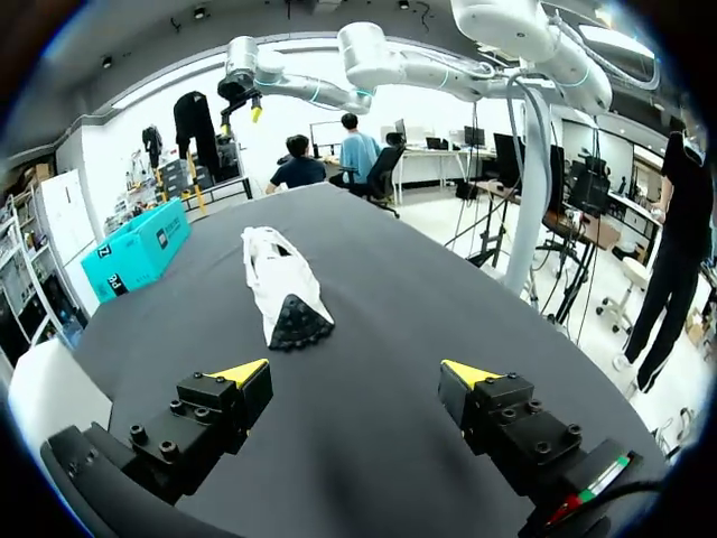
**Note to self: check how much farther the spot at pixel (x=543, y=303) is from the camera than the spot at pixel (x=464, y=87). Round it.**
3 feet

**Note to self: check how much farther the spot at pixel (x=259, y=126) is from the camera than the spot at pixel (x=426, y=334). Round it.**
7 feet

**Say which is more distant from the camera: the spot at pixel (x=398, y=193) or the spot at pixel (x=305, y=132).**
the spot at pixel (x=398, y=193)

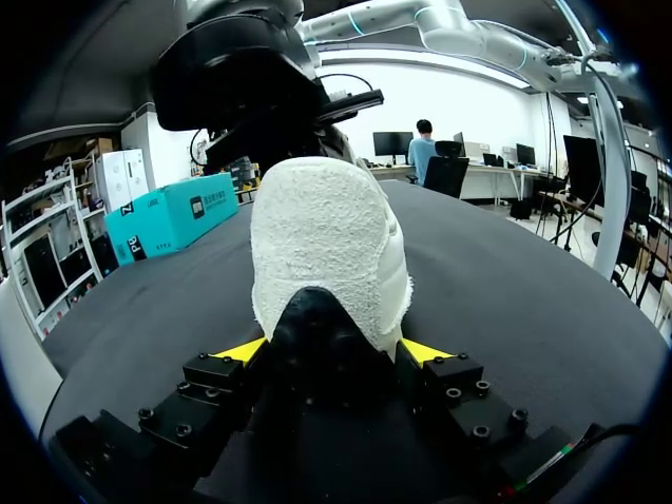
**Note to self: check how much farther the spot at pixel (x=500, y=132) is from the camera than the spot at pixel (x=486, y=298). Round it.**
9 feet

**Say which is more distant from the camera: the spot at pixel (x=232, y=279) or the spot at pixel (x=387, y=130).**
the spot at pixel (x=387, y=130)

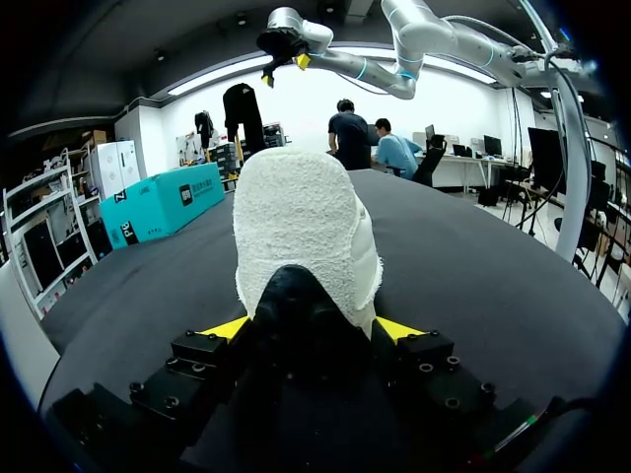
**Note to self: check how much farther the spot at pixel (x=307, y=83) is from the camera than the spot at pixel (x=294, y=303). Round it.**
8 feet

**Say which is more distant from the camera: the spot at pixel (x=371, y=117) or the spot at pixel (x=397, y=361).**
the spot at pixel (x=371, y=117)

